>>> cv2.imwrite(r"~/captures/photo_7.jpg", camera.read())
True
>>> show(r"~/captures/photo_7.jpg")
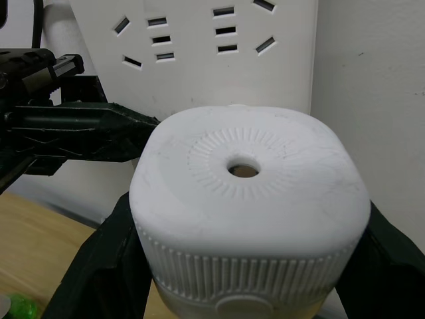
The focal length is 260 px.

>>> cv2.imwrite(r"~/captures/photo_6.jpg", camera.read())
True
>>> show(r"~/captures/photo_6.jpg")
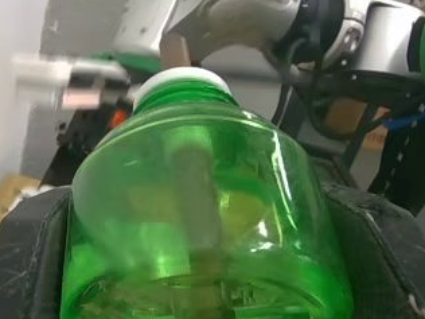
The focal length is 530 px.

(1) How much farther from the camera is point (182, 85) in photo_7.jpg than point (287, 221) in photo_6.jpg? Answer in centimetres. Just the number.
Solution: 2.6
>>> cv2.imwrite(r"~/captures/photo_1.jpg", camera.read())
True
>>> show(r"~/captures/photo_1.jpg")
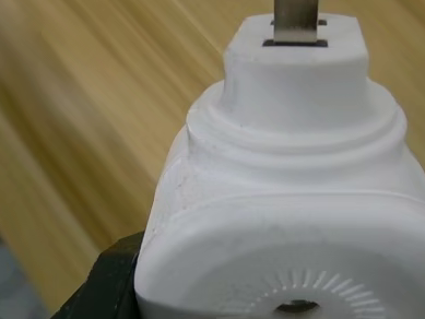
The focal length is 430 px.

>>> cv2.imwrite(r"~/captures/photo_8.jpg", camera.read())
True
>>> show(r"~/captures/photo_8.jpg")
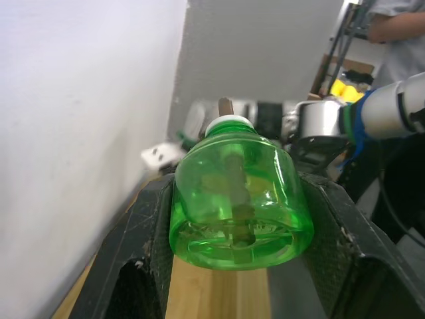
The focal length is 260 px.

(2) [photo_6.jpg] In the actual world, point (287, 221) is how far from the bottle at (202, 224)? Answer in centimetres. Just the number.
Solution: 1.3
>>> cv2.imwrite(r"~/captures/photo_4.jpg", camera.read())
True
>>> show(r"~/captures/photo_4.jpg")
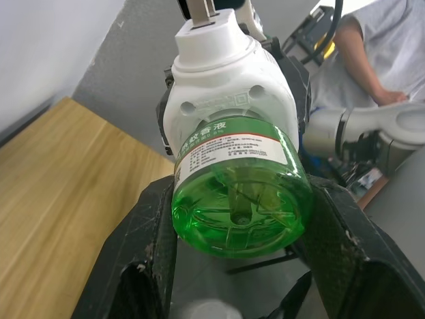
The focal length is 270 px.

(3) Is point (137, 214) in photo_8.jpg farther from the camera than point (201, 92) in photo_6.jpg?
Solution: No
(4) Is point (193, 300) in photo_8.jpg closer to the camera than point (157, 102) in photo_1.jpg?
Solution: No
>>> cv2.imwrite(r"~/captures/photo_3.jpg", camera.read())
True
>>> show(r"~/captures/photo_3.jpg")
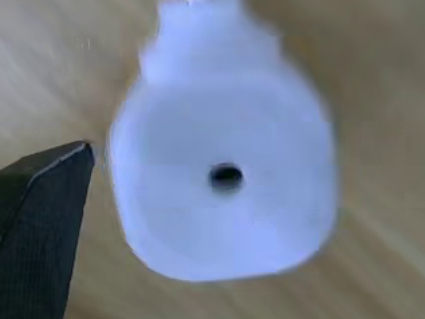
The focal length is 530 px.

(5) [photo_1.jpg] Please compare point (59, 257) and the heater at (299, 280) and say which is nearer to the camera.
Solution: heater at (299, 280)
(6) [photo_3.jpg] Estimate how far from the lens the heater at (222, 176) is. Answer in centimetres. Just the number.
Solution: 11.0
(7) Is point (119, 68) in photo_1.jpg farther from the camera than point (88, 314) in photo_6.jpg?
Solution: Yes
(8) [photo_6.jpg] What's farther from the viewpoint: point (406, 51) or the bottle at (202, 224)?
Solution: point (406, 51)
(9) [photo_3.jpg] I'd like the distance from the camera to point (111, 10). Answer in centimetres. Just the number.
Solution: 12.4
